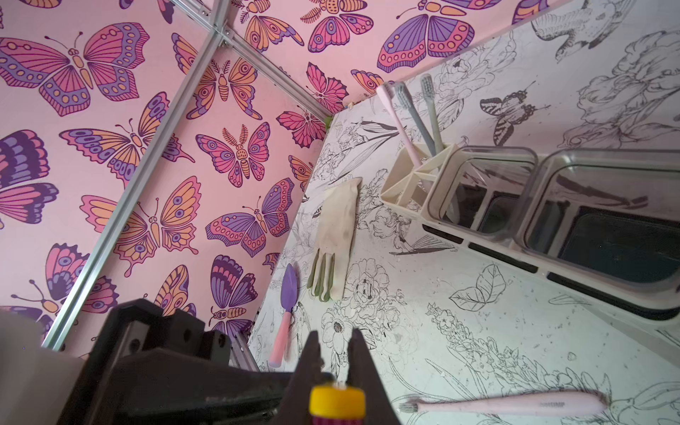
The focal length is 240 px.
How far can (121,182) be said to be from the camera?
56.4 cm

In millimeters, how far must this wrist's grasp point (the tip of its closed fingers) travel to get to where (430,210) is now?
180

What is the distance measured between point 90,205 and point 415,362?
716mm

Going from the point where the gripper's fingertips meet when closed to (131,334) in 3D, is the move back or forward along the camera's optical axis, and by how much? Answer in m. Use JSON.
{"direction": "forward", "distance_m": 0.019}

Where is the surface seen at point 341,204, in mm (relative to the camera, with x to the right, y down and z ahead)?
(17, -8, 542)

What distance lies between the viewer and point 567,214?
23.2cm

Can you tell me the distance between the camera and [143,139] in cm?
58.4

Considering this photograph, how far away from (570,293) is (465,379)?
130 mm

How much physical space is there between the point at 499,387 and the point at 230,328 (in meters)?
0.697

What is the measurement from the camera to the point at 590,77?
0.903 ft

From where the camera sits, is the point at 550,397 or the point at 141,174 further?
the point at 141,174

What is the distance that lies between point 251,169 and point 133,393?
0.691m

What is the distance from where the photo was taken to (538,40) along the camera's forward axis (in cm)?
34.0

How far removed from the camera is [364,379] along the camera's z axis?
0.069 metres

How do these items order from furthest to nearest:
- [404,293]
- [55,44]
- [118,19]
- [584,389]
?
[118,19] > [55,44] > [404,293] > [584,389]

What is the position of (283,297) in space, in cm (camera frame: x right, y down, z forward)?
(-12.4, 20.3, 58.5)

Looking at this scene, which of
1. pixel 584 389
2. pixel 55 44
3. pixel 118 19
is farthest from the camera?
pixel 118 19

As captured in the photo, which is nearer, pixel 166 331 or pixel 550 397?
pixel 166 331

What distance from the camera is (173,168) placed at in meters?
0.620

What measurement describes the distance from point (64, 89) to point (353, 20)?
63.1 cm

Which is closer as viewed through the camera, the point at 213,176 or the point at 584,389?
the point at 584,389

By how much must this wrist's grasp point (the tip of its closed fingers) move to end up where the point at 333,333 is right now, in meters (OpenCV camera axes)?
(-0.002, 0.159, 0.334)

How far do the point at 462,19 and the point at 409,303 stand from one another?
47.0cm

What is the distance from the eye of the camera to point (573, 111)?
275mm

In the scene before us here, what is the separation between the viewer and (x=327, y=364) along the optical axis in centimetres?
41.0

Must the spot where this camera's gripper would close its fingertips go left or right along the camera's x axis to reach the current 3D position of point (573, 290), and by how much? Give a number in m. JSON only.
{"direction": "right", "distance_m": 0.208}

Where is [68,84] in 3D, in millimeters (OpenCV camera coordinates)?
(-568, -246, 510)
